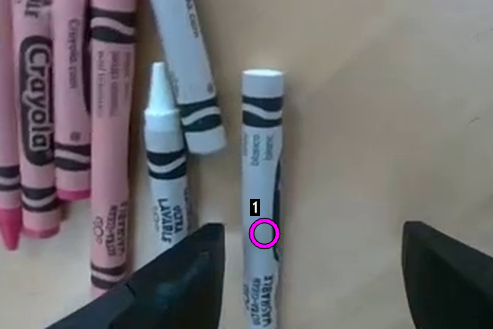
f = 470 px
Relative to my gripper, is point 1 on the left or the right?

Left

